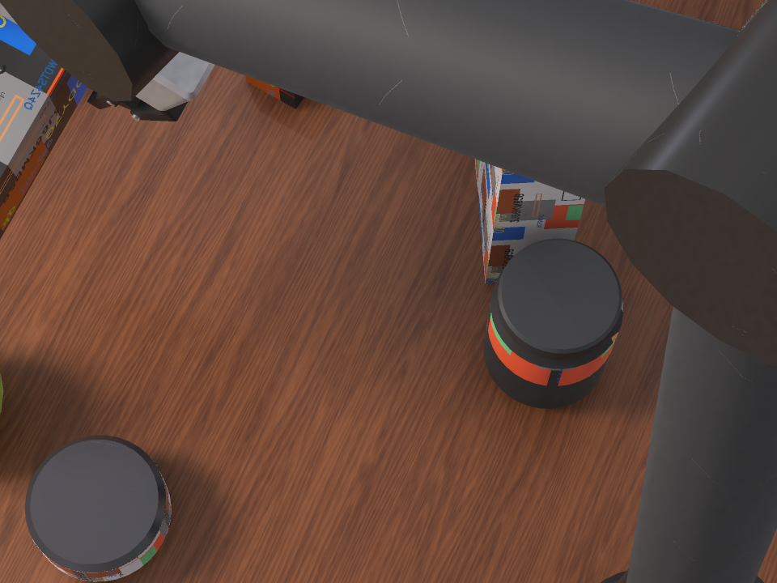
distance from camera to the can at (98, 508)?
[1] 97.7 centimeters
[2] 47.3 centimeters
[1]

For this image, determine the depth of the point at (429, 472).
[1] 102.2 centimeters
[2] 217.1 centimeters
[1]

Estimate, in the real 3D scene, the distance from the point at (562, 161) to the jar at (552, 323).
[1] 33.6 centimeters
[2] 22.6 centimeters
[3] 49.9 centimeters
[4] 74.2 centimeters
[3]

